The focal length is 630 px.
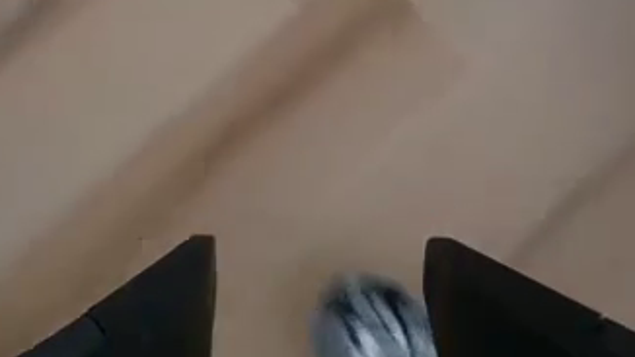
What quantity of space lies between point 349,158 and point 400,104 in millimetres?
22

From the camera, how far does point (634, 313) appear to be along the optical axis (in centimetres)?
18.8

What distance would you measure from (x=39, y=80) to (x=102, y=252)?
5.2cm

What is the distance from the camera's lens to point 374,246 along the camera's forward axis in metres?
0.181

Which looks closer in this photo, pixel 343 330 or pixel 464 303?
pixel 464 303

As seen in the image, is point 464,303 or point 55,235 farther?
point 55,235

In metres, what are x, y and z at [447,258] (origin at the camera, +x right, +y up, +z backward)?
(0.019, -0.012, -0.098)

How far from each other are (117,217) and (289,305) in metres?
0.054

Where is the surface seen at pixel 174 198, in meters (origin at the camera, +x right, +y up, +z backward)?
(-0.041, -0.005, -0.176)

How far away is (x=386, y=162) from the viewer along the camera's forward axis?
0.604ft

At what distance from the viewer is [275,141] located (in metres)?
0.181

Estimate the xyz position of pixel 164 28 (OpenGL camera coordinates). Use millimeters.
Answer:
(-45, 44, -180)

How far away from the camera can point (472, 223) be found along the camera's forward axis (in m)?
0.185

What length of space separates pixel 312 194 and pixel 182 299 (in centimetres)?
10.4

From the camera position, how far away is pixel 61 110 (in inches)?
6.88

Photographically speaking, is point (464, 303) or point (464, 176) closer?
point (464, 303)

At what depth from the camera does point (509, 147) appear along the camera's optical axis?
7.42 inches

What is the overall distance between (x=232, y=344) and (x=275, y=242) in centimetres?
3.0

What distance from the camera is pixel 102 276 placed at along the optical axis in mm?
172

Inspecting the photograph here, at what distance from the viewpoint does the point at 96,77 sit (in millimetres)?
177

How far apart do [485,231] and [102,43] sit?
0.123m
